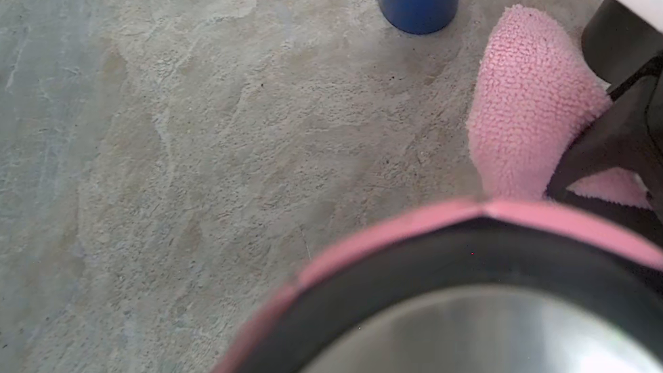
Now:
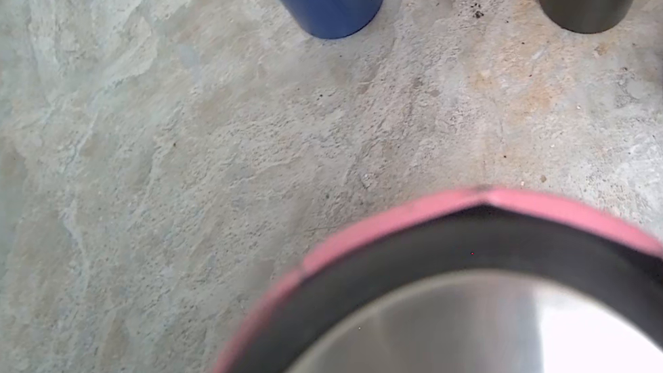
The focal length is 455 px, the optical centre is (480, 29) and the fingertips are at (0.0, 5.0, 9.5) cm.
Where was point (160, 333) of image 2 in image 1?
[230, 240]
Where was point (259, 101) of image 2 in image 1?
[340, 68]
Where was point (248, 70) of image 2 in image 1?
[334, 40]
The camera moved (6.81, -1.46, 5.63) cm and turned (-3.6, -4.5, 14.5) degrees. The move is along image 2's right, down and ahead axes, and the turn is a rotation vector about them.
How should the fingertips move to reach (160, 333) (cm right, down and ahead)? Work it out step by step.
Match in image 1: (230, 240)
Lens distortion: small
Without the rotation = (230, 240) rotated by (3.6, 4.5, -14.5) degrees = (333, 248)
Parallax in x = 333 - 160 = 173 px
Pixels from centre = 333 - 480 = -147 px
Depth = (focal length · move right - pixels from centre · move ahead) / parallax = (455 · 6.81 - (-147) · 5.63) / 173 = (3098.55 - (-827.61)) / 173 = 3926.16 / 173 = 22.7 cm
Right of the camera ≈ -15.9 cm
Down from the camera ≈ 14.2 cm
Offset = (right, down, depth) - fingertips = (-15.9, 14.2, 22.7) - (0.0, 5.0, 9.5) = (-15.9, 9.2, 13.2) cm
Between the fingers? no
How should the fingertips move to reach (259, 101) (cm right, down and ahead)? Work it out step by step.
Match in image 1: (340, 68)
Lens distortion: small
Without the rotation = (340, 68) rotated by (3.6, 4.5, -14.5) degrees = (389, 68)
Parallax in x = 389 - 259 = 130 px
Pixels from centre = 389 - 480 = -91 px
Depth = (focal length · move right - pixels from centre · move ahead) / parallax = (455 · 6.81 - (-91) · 5.63) / 130 = (3098.55 - (-512.33)) / 130 = 3610.88 / 130 = 27.8 cm
Right of the camera ≈ -13.4 cm
Down from the camera ≈ 4.1 cm
Offset = (right, down, depth) - fingertips = (-13.4, 4.1, 27.8) - (0.0, 5.0, 9.5) = (-13.4, -0.9, 18.3) cm
Between the fingers? no
